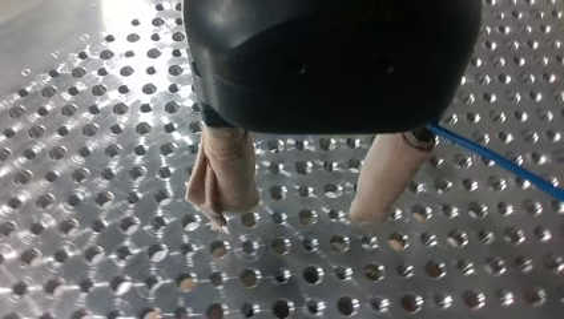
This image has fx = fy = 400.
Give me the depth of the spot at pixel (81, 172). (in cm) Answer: Along the camera's viewing axis, the spot at pixel (81, 172) is 20.8 cm out.
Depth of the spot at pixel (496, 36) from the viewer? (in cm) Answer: The spot at pixel (496, 36) sits 26.5 cm from the camera.
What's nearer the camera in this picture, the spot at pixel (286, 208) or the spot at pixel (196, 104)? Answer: Depth-wise, of the spot at pixel (286, 208) and the spot at pixel (196, 104), the nearer is the spot at pixel (286, 208).
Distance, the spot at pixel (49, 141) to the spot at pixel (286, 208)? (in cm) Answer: Straight-line distance, the spot at pixel (49, 141) to the spot at pixel (286, 208): 13.1 cm.
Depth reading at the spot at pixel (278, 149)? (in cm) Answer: Measured from the camera, the spot at pixel (278, 149) is 21.9 cm away.
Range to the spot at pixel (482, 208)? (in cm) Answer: The scene depth at the spot at pixel (482, 208) is 20.3 cm.
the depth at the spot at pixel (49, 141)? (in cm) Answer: The scene depth at the spot at pixel (49, 141) is 21.6 cm.
